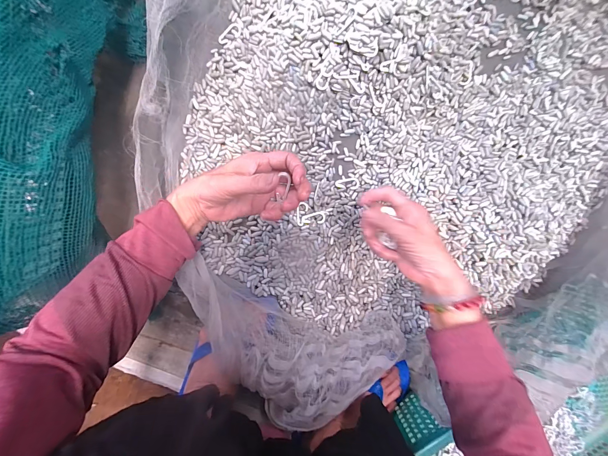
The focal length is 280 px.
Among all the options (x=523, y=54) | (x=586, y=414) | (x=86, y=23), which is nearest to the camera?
(x=86, y=23)

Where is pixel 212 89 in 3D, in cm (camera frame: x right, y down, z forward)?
(-13.6, -20.7, 41.6)

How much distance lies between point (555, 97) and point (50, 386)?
693mm

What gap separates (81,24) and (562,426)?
969 millimetres

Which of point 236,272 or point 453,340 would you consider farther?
point 236,272

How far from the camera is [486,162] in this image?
41.8cm

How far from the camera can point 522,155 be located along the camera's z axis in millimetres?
424

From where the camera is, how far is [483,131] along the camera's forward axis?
1.384 ft

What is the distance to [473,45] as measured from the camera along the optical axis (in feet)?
1.401

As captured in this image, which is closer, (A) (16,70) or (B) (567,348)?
(A) (16,70)

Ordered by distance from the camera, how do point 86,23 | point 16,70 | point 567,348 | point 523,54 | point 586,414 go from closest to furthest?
point 16,70 < point 86,23 < point 567,348 < point 523,54 < point 586,414

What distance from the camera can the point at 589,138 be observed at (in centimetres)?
43.8

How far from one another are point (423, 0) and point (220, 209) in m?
0.384

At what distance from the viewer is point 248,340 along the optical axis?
37.6 cm

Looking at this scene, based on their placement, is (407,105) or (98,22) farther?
(407,105)

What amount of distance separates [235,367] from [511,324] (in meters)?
0.449

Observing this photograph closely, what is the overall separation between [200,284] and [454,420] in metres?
0.343

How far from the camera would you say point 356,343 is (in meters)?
0.416

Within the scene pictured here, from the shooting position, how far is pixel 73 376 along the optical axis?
23.1 cm

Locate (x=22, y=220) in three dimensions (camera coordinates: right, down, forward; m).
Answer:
(-0.301, -0.008, 0.296)

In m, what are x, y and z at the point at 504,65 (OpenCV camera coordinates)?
(0.320, -0.259, 0.446)

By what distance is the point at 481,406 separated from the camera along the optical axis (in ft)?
0.912

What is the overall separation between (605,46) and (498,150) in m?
0.249
